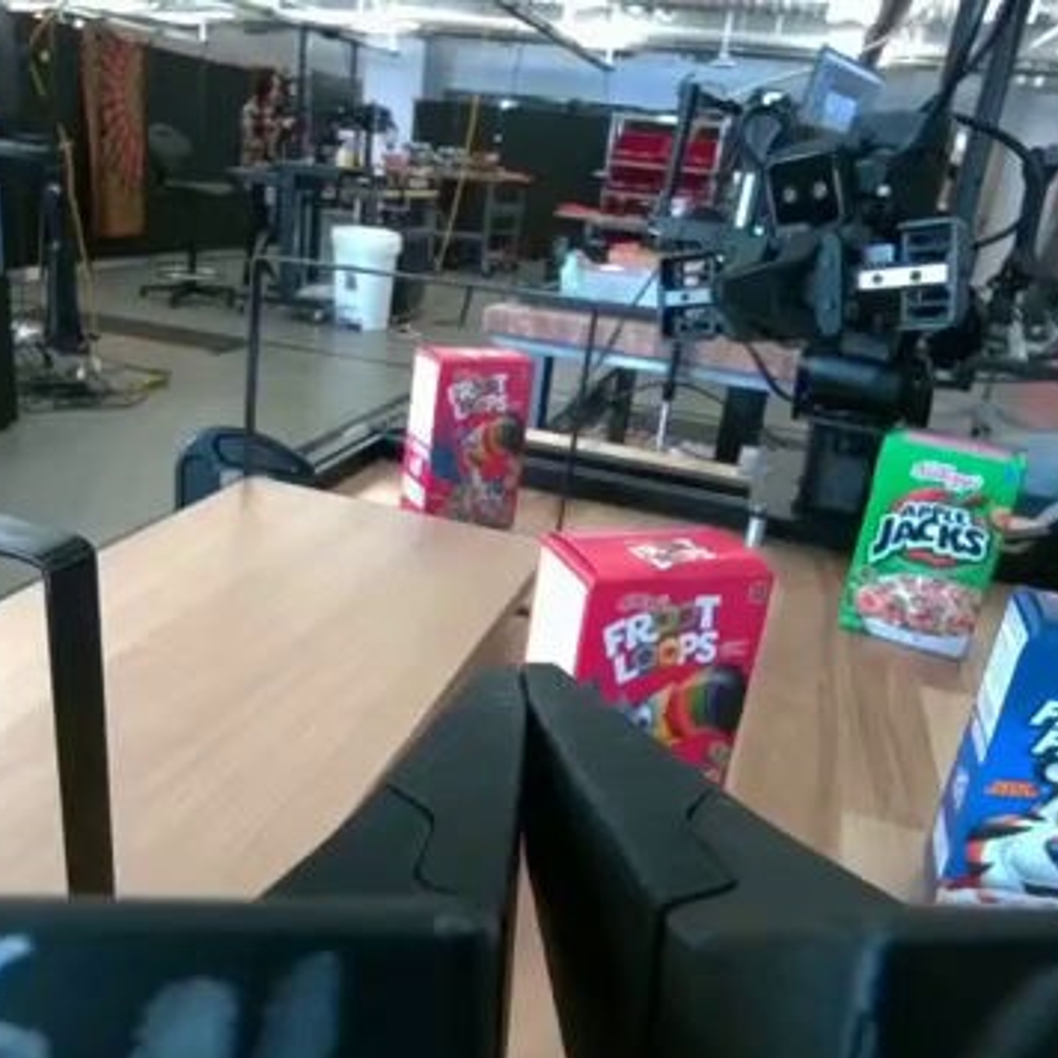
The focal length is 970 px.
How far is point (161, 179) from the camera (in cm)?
493.4
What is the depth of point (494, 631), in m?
0.45
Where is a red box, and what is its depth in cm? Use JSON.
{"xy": [649, 595], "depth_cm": 32.0}
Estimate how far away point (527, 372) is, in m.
0.66
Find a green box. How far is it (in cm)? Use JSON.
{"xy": [946, 485], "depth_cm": 53.5}
